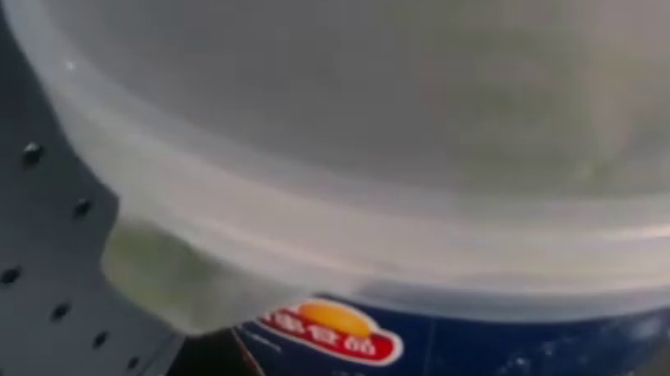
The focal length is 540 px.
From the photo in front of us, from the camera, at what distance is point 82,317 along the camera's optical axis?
0.176 m

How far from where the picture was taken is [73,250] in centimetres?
16.1

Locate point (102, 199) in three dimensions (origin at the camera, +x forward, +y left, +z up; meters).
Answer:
(0.161, 0.066, -0.003)

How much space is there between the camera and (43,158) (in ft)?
0.461

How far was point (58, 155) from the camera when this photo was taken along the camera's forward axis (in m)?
0.144

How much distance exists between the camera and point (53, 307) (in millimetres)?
164

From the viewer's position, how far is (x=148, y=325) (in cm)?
20.7

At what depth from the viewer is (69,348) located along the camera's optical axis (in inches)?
6.99

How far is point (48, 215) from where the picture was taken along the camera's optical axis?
0.490 ft

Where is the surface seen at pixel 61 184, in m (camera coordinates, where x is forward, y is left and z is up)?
(0.148, 0.071, 0.001)

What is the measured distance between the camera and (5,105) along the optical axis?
12.7 cm
